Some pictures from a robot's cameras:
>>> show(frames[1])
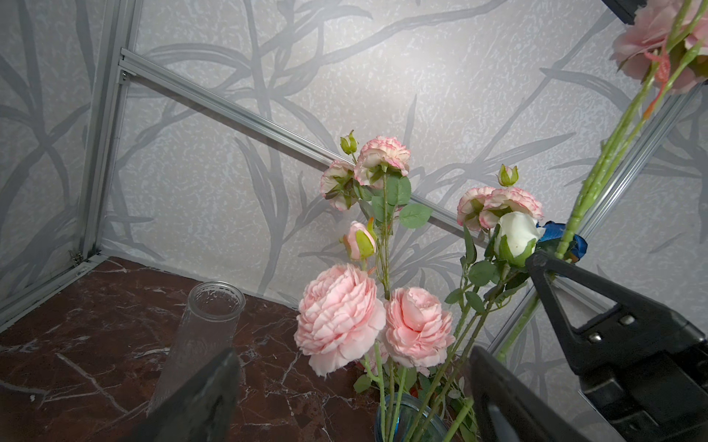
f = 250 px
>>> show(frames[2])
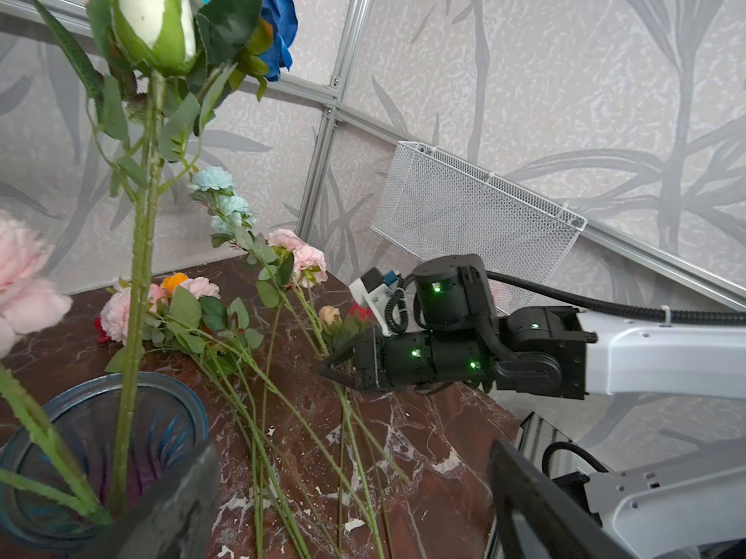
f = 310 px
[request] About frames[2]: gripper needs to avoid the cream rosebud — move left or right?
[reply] right
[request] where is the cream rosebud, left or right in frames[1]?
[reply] right
